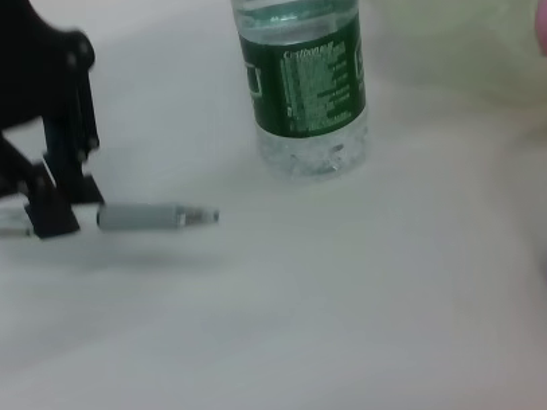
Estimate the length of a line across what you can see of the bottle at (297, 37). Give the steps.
Actual size ≈ 5.6 cm
Endpoints: (241, 42), (359, 32)
Apparent size = √((359 - 241)² + (42 - 32)²) = 118 px
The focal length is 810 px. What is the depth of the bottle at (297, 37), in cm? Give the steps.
Distance from the camera = focal length · actual size / apparent size = 810 · 5.6 / 118 = 38.4 cm
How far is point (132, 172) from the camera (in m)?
0.473
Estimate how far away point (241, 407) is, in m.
0.330
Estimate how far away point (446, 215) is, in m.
0.391
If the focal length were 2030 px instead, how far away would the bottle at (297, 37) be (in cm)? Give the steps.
Distance from the camera = focal length · actual size / apparent size = 2030 · 5.6 / 118 = 96.3 cm
